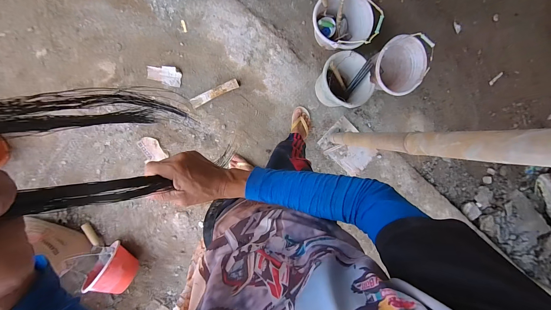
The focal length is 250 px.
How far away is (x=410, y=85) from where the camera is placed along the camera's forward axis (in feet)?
4.293

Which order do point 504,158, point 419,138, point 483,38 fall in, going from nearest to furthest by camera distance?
point 504,158
point 419,138
point 483,38

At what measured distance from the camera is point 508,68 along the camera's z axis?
1.563 meters

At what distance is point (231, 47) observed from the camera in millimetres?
1277

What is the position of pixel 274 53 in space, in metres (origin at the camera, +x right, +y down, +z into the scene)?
(-0.005, -0.521, 1.293)

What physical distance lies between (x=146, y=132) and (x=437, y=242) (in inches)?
52.20

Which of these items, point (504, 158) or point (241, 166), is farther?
point (241, 166)

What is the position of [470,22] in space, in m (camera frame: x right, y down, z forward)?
(1.162, -0.791, 1.496)

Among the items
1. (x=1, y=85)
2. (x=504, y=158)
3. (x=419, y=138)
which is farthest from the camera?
(x=1, y=85)

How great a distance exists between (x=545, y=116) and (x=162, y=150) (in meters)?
2.362

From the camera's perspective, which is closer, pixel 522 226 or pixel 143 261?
pixel 143 261

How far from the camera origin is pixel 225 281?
1.117ft

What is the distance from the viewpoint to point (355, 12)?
123.2 cm

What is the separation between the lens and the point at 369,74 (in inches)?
48.83

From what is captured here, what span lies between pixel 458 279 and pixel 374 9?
1.274m

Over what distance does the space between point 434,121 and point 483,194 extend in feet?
1.962

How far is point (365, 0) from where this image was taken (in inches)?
46.01

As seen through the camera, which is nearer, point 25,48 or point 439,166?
point 25,48

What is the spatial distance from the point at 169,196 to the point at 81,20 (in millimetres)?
1307

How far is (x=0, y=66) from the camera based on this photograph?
3.790ft

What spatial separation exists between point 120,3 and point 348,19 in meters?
1.131

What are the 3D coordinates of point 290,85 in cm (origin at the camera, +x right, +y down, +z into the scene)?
(7.9, -36.3, 131.8)

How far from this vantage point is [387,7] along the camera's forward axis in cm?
140.0
